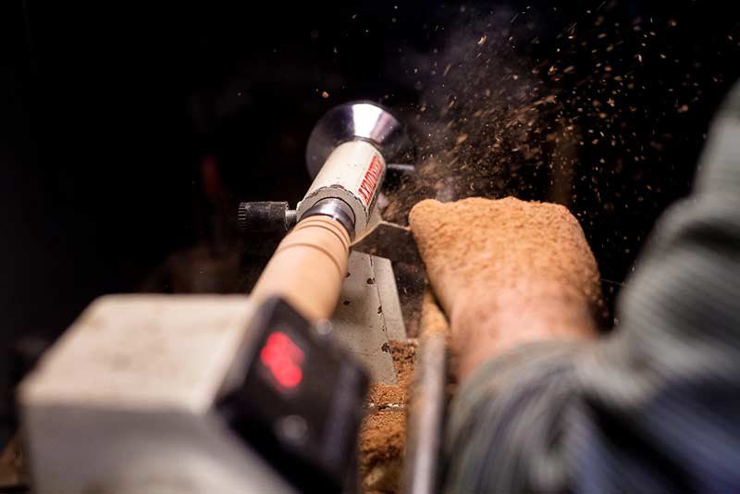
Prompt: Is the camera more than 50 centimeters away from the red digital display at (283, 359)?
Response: No.

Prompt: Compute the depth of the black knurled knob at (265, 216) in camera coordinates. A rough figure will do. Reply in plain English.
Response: The camera sees the black knurled knob at (265, 216) at a depth of 58 centimeters.

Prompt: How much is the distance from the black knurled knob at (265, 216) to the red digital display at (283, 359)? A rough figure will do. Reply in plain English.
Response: From the black knurled knob at (265, 216) to the red digital display at (283, 359) it is 30 centimeters.

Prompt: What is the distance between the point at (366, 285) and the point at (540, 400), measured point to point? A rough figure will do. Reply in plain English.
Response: The point at (366, 285) and the point at (540, 400) sit about 37 centimeters from each other.

